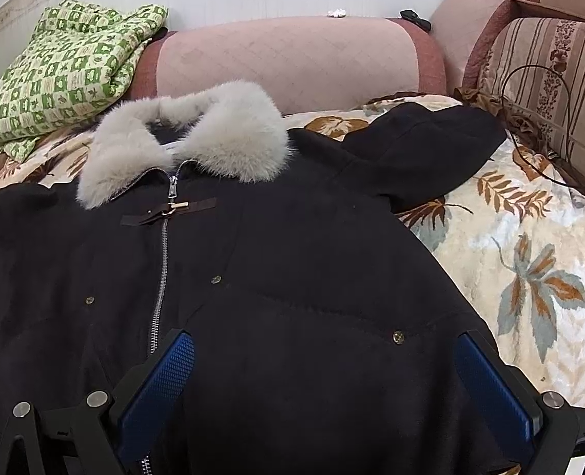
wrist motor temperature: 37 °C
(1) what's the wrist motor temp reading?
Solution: 37 °C
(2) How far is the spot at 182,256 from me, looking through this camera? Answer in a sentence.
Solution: That's 304 mm.
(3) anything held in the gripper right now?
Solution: No, the jaws are open and holding nothing
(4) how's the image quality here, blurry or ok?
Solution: Well lit and mostly sharp
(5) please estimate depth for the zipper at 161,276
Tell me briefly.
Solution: About 286 mm.
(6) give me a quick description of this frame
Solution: A black coat with a fluffy pale collar is spread out on a floral-patterned cover with cushions behind it, and two gripper fingers show at the bottom.
